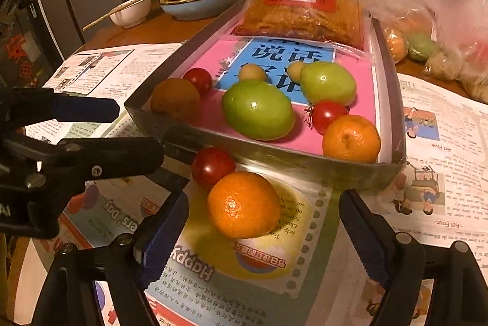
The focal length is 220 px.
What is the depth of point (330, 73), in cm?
17.5
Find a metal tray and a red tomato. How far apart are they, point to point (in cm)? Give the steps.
Metal tray: at (286, 163), depth ≈ 14.5 cm
Red tomato: at (212, 166), depth ≈ 14.0 cm
Offset in the image plane ≈ 4.7 cm
Depth offset = 14.5 - 14.0 = 0.5 cm
Total distance = sqrt(offset in the image plane^2 + depth offset^2) = sqrt(4.7^2 + 0.5^2) = 4.7 cm
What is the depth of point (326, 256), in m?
0.123
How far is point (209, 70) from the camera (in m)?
0.245
